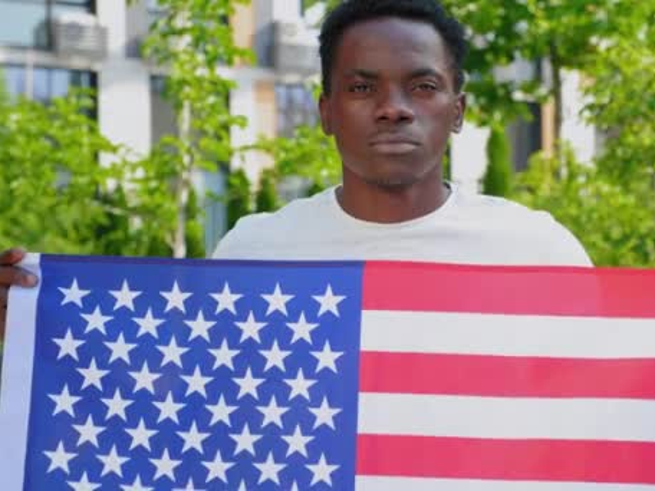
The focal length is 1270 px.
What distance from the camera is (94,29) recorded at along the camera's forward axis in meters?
20.6

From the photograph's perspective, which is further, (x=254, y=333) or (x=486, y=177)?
(x=486, y=177)

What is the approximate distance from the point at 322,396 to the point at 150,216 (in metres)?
6.33

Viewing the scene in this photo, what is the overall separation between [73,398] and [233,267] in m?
0.48

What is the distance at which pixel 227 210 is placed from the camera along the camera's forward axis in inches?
677

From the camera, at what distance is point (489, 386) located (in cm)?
286

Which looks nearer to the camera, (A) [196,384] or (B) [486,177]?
(A) [196,384]

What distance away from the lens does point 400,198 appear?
2.79 meters

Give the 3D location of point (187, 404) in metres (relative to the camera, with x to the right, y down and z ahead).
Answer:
(-0.32, 0.36, 2.91)

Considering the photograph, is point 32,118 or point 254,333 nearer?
point 254,333

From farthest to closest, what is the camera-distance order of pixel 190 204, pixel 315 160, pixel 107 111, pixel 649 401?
1. pixel 107 111
2. pixel 190 204
3. pixel 315 160
4. pixel 649 401

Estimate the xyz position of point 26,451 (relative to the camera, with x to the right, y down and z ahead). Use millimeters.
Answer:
(-689, 472, 2931)

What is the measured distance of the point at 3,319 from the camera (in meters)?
2.99

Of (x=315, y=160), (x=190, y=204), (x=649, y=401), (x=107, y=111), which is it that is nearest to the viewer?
(x=649, y=401)

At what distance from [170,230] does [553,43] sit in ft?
10.1

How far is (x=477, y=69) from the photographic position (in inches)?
325

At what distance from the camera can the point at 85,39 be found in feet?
67.3

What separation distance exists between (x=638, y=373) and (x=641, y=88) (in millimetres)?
4793

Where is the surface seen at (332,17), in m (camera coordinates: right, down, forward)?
(0.01, -0.51, 2.83)

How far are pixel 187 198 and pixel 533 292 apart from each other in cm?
737

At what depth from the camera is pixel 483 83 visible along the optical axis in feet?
28.2

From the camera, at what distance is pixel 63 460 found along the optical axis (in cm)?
292

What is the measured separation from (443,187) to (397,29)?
386 millimetres
